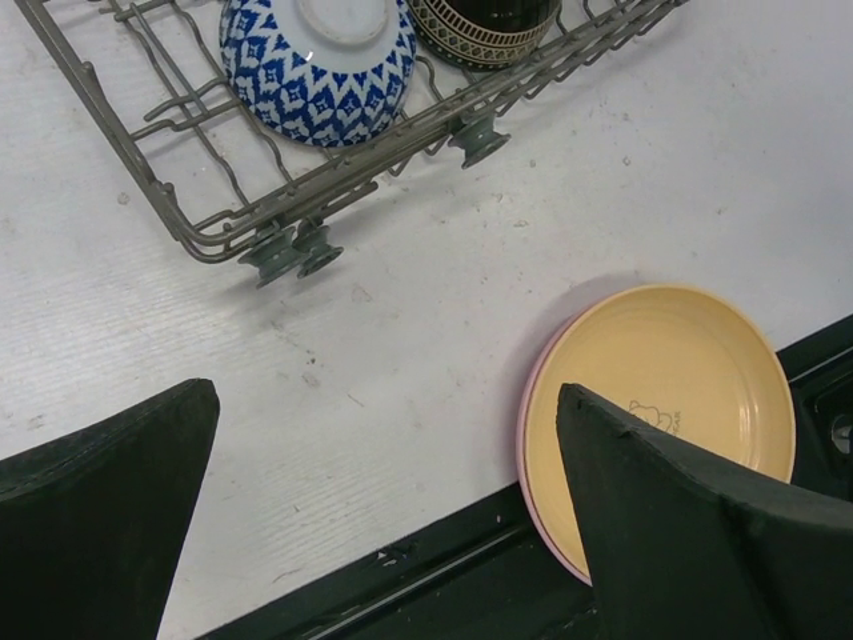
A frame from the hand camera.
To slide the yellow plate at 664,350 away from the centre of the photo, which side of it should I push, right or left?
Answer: Left.
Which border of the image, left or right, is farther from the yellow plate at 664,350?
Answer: Left.
